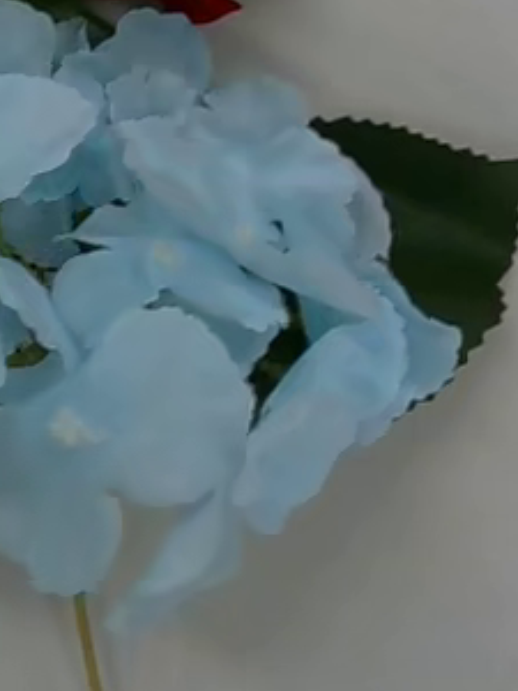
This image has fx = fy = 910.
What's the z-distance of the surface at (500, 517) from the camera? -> 24.3 cm.
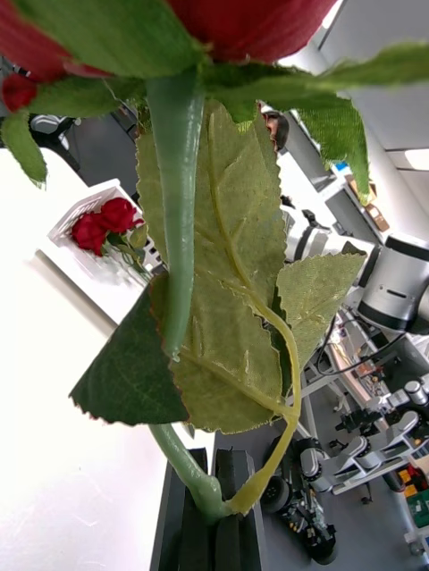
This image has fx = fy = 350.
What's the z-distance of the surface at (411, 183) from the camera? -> 518.4 cm.
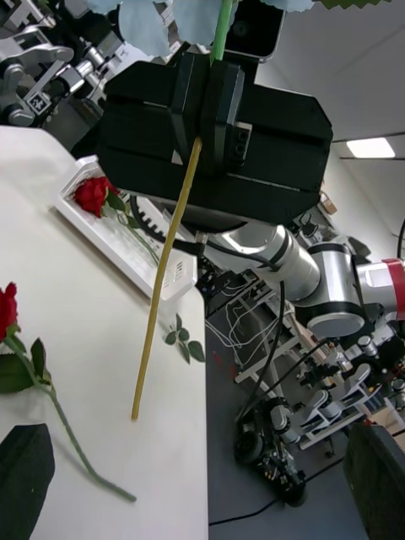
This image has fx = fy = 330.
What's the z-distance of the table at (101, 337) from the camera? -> 55.2 cm.
